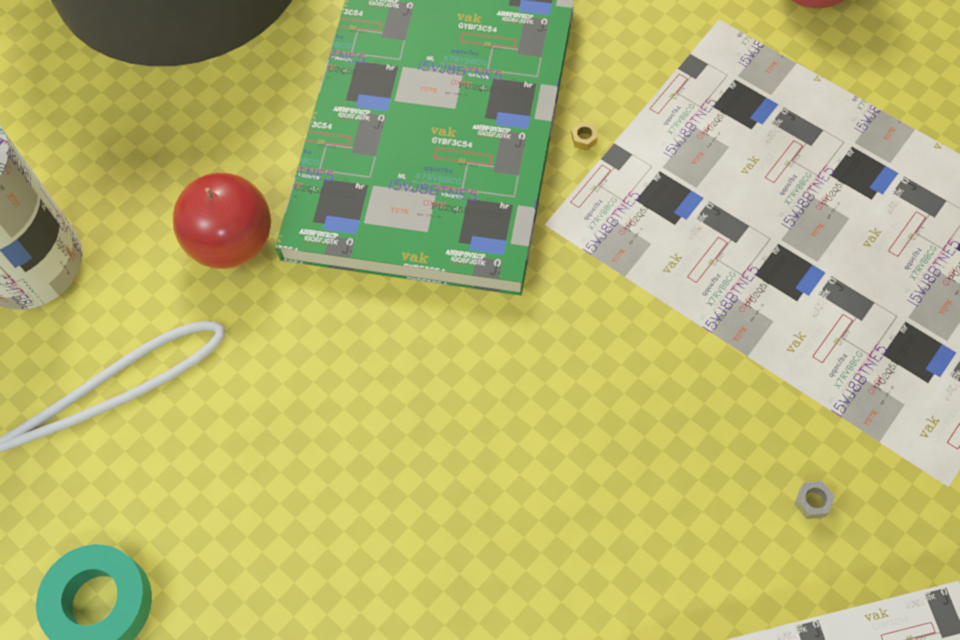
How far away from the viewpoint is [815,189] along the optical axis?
78.7 centimetres

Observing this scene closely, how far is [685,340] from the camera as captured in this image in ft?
2.445

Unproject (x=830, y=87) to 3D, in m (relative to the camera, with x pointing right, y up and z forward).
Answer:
(0.243, 0.161, 0.821)

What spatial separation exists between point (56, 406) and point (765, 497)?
0.437 metres

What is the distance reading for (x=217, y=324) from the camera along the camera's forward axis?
0.755 metres

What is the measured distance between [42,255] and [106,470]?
139 millimetres

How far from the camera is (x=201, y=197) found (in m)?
0.736

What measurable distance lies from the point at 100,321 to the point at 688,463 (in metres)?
0.385

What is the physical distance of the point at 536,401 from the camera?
732 millimetres

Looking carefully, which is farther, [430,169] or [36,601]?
[430,169]

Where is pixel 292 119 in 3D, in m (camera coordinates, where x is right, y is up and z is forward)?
(-0.131, 0.140, 0.827)

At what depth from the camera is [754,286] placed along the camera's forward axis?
0.759 meters

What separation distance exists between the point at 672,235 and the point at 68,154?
0.419m

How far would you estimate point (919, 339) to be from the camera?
0.739 metres

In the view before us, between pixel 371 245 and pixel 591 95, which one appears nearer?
pixel 371 245

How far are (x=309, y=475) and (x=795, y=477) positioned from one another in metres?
0.292

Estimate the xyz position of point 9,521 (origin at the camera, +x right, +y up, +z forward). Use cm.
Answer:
(-28.3, -12.1, 71.2)

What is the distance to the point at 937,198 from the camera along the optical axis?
781mm

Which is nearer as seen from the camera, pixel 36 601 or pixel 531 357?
pixel 36 601

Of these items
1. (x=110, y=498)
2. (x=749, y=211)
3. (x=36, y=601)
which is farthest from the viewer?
(x=749, y=211)

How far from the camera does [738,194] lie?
788 mm

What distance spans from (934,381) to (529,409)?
0.250 metres

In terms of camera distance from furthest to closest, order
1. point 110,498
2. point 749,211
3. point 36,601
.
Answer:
point 749,211 > point 110,498 > point 36,601
